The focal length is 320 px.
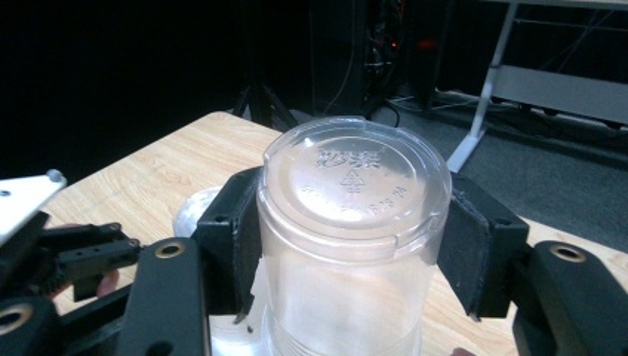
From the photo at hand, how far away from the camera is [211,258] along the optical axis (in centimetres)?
7.2

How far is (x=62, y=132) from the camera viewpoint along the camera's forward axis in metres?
0.97

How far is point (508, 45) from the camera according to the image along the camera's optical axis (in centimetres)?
138.7

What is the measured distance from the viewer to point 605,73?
1321 millimetres

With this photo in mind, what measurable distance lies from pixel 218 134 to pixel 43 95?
658 mm

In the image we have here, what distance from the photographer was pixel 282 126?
1.67 m

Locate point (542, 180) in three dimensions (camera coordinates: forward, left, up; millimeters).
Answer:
(1369, -982, -11)

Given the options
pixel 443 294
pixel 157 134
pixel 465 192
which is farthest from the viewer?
pixel 157 134

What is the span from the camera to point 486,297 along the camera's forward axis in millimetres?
74

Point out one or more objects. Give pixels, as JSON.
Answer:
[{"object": "single clear cup", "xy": [354, 245]}]

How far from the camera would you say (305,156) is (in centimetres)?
9.1

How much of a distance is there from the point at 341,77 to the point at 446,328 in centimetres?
133.2

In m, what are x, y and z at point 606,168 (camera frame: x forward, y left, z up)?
(1.416, -1.298, 0.041)

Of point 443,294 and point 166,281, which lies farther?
point 443,294

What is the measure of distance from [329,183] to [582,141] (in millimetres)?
1989

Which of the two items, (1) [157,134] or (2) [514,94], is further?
(2) [514,94]

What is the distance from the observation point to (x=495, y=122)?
1724 mm

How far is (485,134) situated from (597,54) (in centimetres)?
52.9
